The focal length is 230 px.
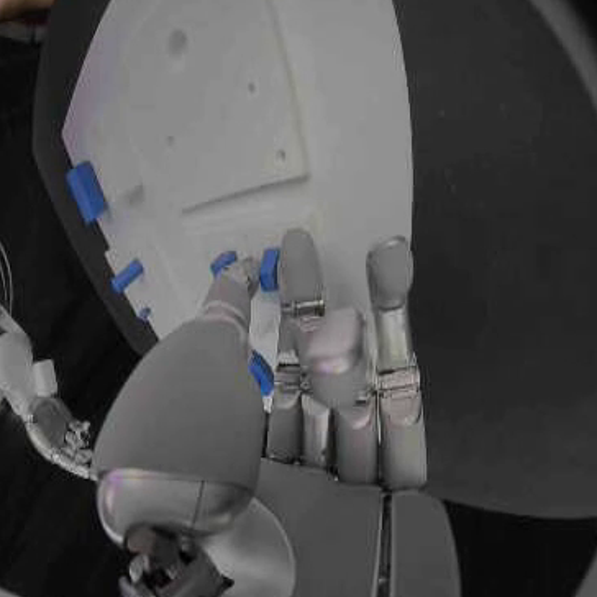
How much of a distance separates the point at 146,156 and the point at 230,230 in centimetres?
9.7

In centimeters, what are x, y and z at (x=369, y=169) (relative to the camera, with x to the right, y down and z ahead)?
(3.6, -5.1, 10.1)

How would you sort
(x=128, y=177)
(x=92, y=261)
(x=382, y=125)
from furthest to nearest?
(x=92, y=261) → (x=128, y=177) → (x=382, y=125)

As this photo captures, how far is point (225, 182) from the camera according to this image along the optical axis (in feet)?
0.40

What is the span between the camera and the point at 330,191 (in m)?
0.11

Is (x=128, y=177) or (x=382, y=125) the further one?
(x=128, y=177)

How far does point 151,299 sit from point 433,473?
40.3 centimetres

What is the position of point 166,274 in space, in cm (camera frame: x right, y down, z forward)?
(-14.4, -2.5, 21.5)

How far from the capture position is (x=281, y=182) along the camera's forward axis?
0.397 ft

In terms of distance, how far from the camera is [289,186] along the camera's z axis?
0.396ft

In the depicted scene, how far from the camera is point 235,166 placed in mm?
116

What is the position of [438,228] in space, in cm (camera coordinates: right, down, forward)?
(7.3, -3.0, 10.2)

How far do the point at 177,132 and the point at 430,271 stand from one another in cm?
16.7

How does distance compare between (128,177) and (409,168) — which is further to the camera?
(128,177)

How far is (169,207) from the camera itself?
16.3cm

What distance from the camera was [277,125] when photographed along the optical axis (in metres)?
0.10

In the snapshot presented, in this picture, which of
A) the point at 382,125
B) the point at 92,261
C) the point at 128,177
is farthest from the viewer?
the point at 92,261

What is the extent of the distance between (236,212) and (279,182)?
0.04 meters

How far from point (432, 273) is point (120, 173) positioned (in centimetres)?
24.4

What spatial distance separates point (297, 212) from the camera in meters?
0.12

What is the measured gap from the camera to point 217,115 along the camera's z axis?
0.10 m

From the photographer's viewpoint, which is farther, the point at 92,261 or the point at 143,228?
the point at 92,261

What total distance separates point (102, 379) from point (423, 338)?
1.41 m
